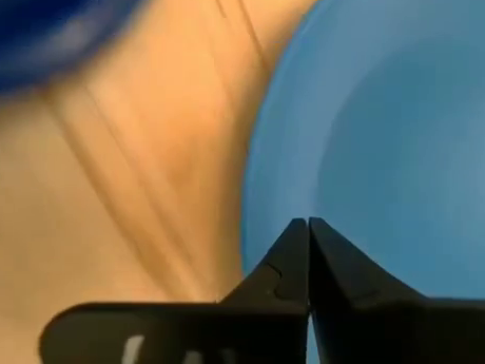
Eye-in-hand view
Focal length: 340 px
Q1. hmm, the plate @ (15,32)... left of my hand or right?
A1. left

